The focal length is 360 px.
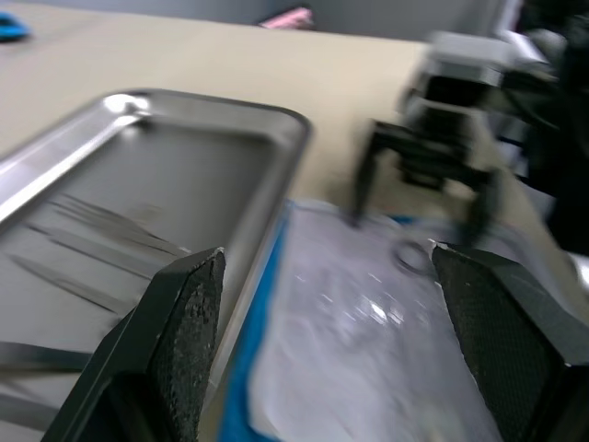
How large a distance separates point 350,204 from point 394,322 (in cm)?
10.5

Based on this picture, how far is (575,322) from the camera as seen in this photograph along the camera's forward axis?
2.38 inches

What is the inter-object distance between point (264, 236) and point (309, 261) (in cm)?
4.3

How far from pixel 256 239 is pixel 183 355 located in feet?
0.58

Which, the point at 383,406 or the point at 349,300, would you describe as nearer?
the point at 383,406

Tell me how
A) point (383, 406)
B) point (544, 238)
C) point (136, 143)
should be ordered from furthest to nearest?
point (136, 143) → point (544, 238) → point (383, 406)

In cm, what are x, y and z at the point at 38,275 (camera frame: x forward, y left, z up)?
(21.5, 15.5, -3.4)

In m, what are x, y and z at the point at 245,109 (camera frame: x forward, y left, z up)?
(0.339, 0.047, 0.103)

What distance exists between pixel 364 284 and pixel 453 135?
0.13 m

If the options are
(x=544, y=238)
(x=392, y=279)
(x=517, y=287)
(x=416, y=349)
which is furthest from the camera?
(x=544, y=238)

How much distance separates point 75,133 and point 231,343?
25.3 centimetres

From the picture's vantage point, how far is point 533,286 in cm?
6.8

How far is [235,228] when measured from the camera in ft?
0.82

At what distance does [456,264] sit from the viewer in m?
0.09

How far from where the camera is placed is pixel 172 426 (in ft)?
0.20

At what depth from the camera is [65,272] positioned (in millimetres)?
217

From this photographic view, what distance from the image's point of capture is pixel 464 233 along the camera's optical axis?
249 millimetres

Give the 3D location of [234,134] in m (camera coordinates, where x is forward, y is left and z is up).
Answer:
(0.348, 0.059, 0.081)

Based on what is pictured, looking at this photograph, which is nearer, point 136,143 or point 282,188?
point 282,188

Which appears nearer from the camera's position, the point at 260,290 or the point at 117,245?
the point at 260,290

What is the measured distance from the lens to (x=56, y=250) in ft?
0.76

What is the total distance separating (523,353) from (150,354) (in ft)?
0.21

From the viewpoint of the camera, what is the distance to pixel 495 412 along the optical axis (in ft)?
0.23
